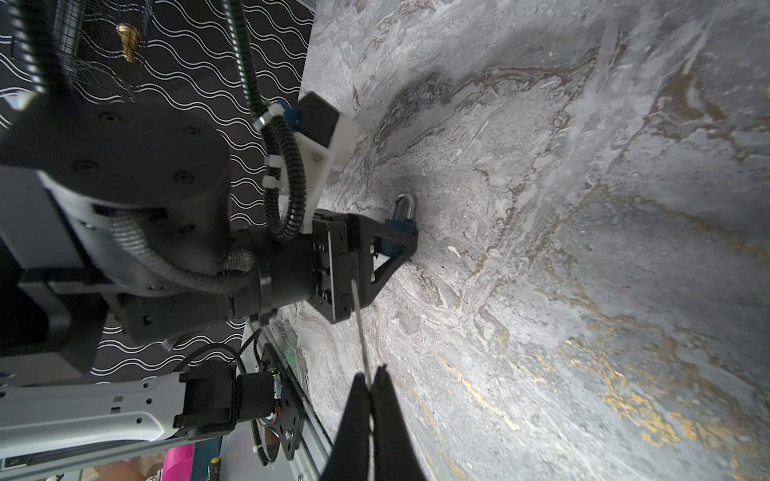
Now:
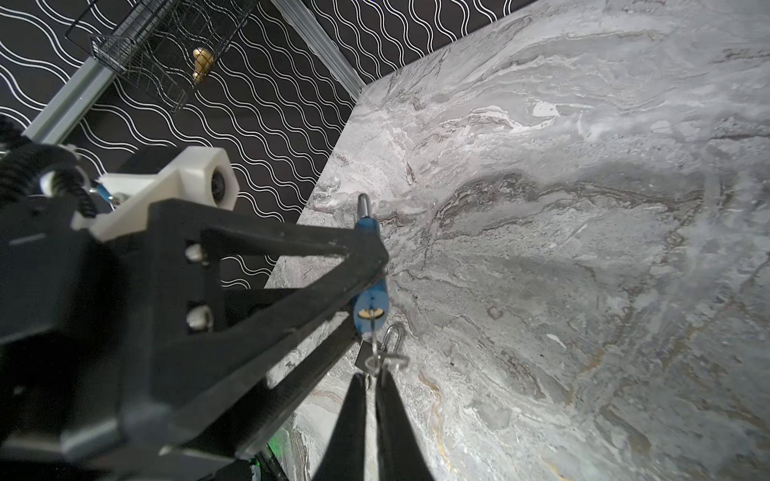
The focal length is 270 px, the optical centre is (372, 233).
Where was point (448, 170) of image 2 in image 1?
[383, 83]
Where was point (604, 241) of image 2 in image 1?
[501, 137]
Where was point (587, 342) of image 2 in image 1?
[476, 249]
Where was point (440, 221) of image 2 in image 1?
[377, 145]
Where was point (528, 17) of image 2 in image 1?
out of view
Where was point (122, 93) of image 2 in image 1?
[85, 94]
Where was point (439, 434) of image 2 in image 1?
[376, 341]
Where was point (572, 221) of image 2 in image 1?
[477, 119]
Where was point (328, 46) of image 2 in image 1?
out of view
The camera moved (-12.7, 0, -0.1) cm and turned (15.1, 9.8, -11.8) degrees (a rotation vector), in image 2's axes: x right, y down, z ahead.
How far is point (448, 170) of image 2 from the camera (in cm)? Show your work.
Match in image 1: (383, 83)
Lens distortion: small, but non-square pixels can throw off triangulation
Estimated depth ≈ 37.7 cm
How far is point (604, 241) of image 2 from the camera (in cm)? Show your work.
Match in image 1: (501, 137)
Lens distortion: small
Corrected for the turn = (501, 137) rotated by (-15.1, -9.8, 11.8) degrees = (452, 236)
Parallax in x = 452 − 604 = -152 px
Pixels from centre = 452 − 372 = 80 px
Depth = (focal length × move right − pixels from centre × move ahead) / parallax = (270 × (-12.7) − 80 × (-0.1)) / (-152) = (-3429 − (-8)) / (-152) = -3421 / (-152) = 22.5 cm
